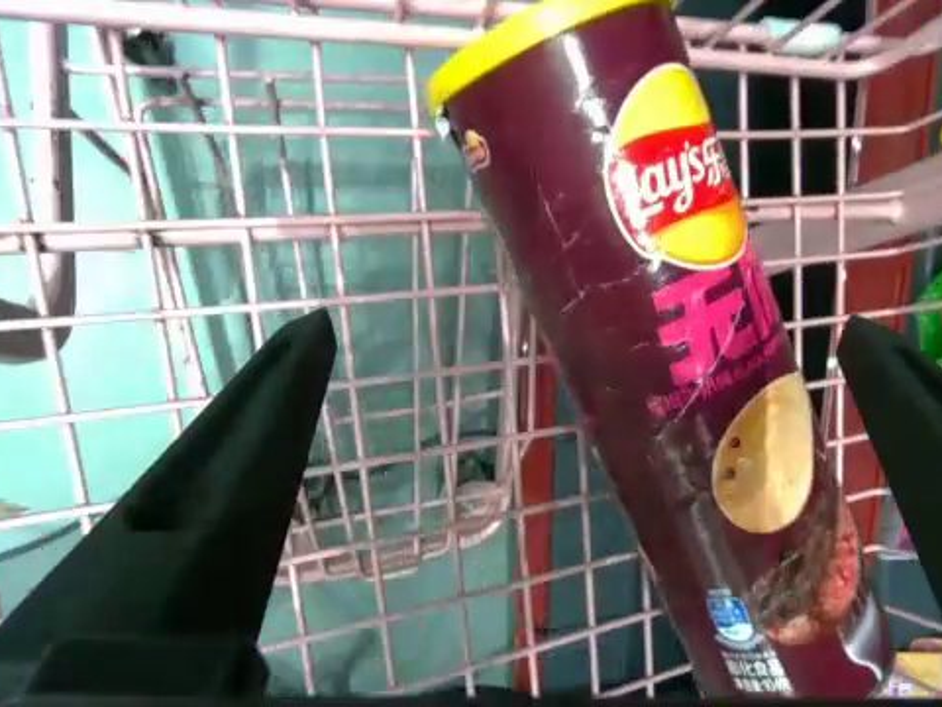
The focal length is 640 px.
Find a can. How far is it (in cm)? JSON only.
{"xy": [701, 334], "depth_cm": 15.8}
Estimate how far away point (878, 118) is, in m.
0.33
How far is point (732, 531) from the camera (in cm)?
16.3
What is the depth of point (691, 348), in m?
0.16
